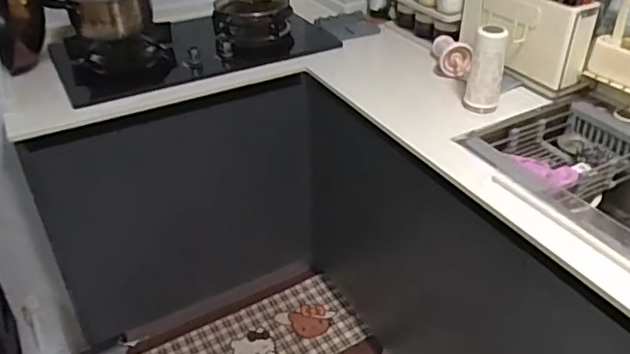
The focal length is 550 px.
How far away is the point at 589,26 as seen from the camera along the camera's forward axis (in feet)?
4.078

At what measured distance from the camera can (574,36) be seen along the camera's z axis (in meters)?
1.243

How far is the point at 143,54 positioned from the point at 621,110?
4.202 ft

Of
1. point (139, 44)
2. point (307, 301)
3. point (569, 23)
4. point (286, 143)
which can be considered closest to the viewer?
point (569, 23)

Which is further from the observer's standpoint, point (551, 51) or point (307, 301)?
point (307, 301)

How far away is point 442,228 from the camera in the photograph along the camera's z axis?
1.719 metres

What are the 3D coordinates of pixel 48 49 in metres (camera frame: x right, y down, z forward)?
(-0.703, -0.338, 1.474)

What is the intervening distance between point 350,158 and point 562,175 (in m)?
0.763

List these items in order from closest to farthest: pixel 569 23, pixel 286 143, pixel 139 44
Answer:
pixel 569 23, pixel 139 44, pixel 286 143

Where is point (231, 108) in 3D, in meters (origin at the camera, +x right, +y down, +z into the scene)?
(-0.253, -0.207, 1.673)

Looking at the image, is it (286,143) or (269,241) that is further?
(269,241)

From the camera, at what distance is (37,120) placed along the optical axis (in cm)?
128.4

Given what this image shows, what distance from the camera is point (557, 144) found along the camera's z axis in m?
1.310

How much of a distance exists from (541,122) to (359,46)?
649 mm

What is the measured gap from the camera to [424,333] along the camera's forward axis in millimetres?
1748

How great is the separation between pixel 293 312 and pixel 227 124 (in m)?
0.701

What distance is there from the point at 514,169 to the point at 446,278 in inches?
28.36

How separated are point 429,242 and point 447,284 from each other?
5.68 inches

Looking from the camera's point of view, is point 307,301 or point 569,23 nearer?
point 569,23

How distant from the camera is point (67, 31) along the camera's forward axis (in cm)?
152.1

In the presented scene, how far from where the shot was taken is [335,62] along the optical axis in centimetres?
169.3

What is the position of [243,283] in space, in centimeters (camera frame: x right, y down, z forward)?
(-25.9, 38.6, 204.5)

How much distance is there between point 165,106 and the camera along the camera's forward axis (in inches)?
59.76
